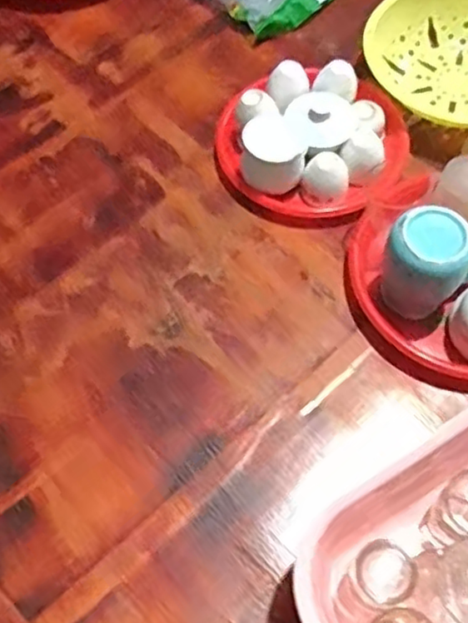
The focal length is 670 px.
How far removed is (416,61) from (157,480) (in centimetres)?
63.5

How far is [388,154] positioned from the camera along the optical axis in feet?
2.579

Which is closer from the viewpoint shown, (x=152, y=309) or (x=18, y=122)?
(x=152, y=309)

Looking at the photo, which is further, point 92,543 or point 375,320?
point 375,320

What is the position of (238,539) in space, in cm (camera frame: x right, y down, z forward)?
(0.4, 21.0, 61.7)

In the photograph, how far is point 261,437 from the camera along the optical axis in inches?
25.82

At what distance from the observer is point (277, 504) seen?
62.6 cm

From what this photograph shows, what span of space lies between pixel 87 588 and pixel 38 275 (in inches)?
13.46

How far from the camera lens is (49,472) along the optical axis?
65.7 centimetres

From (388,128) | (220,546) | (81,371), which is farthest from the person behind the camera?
(388,128)

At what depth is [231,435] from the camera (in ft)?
2.165

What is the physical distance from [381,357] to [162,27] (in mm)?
580

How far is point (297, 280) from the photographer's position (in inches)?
28.96

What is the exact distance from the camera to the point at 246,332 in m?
0.713

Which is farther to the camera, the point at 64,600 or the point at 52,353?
the point at 52,353

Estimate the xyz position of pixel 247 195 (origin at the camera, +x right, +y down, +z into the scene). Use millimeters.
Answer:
(16, -136, 780)

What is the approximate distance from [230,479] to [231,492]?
0.50 inches

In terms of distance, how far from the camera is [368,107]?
0.791m

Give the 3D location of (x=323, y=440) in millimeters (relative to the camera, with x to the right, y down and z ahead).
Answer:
(87, 126, 651)

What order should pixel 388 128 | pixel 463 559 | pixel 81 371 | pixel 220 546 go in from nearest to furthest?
pixel 463 559, pixel 220 546, pixel 81 371, pixel 388 128

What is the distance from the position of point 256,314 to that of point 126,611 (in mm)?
315

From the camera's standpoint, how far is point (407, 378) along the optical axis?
67.5 centimetres

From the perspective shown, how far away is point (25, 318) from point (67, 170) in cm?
20.4
